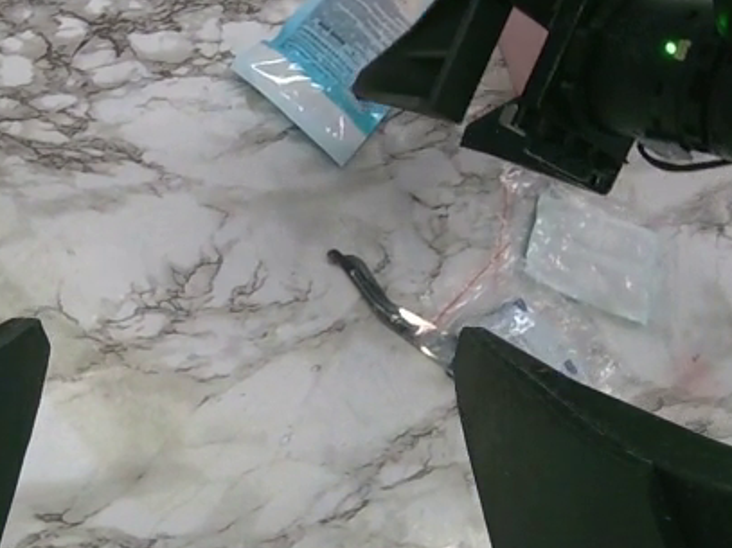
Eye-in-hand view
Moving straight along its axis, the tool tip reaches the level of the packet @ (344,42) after 315 mm.
